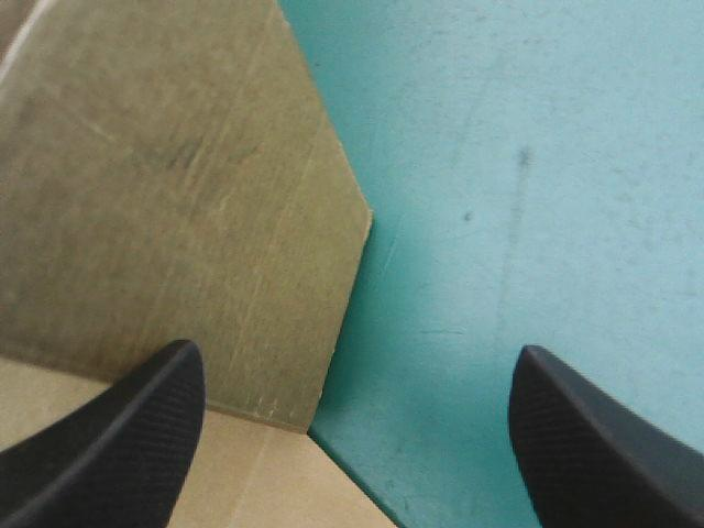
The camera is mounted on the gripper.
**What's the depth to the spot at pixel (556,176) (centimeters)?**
Approximately 24.8 centimeters.

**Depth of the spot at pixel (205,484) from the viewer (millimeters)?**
Approximately 253 millimeters.

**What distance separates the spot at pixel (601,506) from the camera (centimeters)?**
Approximately 8.2 centimeters.

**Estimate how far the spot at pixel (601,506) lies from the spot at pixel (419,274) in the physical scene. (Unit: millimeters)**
Approximately 173 millimeters.

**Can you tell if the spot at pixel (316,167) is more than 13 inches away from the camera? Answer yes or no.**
No.

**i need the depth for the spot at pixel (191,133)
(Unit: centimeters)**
Approximately 11.4 centimeters.

